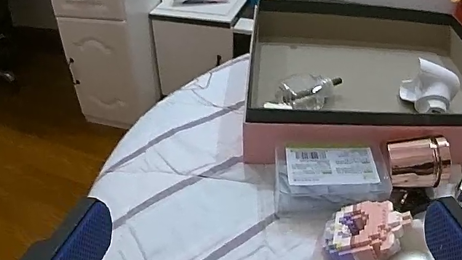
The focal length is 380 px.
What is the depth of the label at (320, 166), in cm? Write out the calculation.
True size ≈ 7.2 cm
Opposite edges: (286, 166), (376, 166)
Size in pixels = 376 - 286 = 90 px
Distance from the camera = focal length × true size / size in pixels = 380 × 7.2 / 90 = 30.4 cm
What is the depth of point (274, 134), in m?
0.312
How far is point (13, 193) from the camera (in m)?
1.094
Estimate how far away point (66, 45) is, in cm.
121.1
